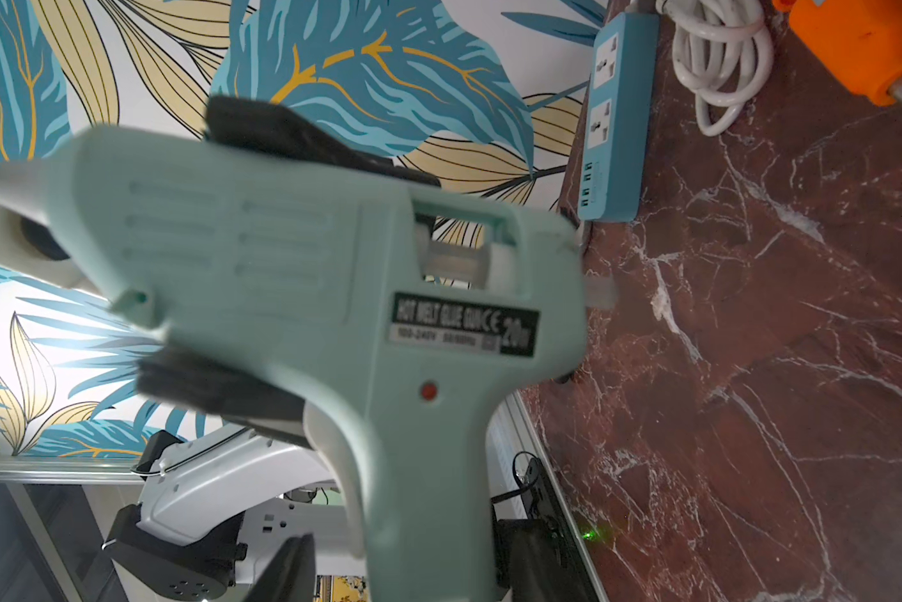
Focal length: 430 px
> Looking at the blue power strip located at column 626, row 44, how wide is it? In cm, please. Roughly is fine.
Somewhere near 5 centimetres.
